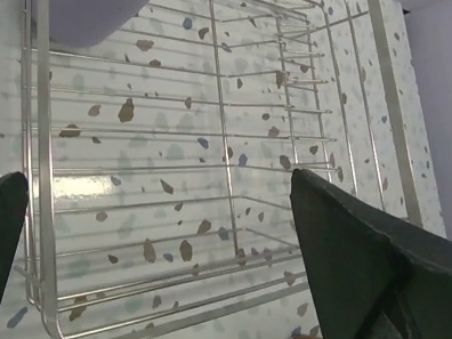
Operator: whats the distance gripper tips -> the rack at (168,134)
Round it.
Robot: 28 cm in a straight line.
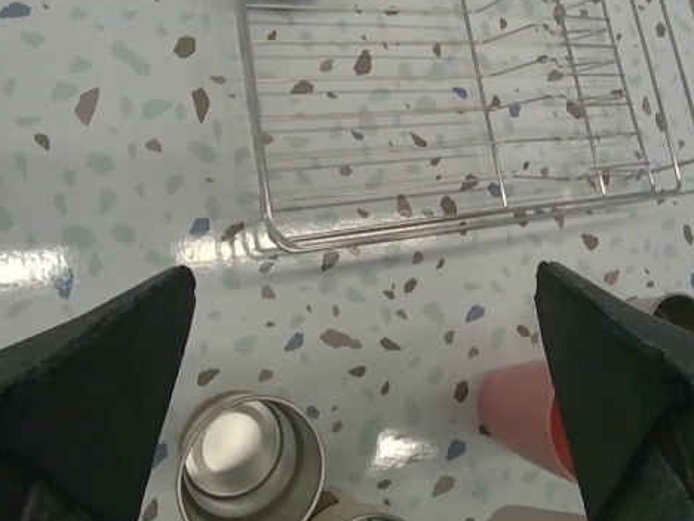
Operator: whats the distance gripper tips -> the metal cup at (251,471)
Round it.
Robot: 29 cm in a straight line.
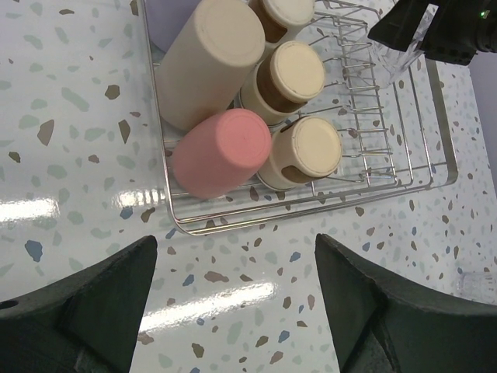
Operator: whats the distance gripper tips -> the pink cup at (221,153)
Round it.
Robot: 11 cm in a straight line.
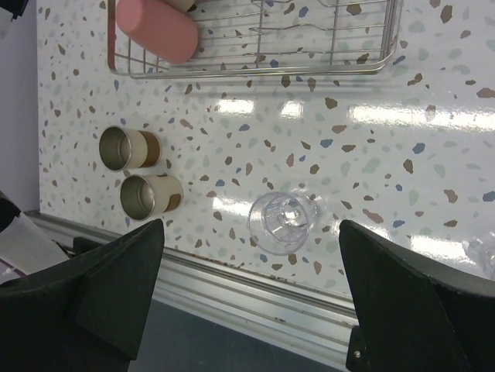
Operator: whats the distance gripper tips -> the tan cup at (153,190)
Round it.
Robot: 37 cm in a straight line.
